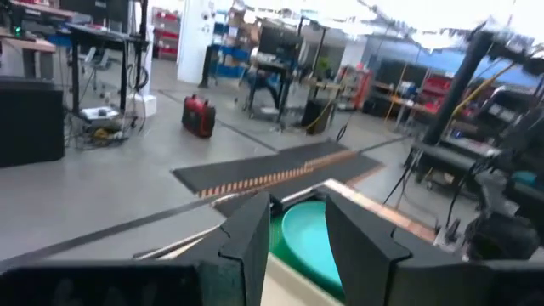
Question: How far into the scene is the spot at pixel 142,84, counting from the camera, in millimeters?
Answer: 3570 millimeters

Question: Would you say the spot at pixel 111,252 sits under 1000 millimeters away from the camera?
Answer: no

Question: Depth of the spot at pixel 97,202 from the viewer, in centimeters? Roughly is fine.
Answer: 196 centimeters

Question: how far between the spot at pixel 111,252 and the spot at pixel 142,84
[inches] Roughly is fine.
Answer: 102 inches

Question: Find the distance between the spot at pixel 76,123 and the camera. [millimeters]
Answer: 3121 millimeters

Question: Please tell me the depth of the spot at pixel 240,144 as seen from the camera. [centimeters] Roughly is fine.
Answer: 370 centimeters

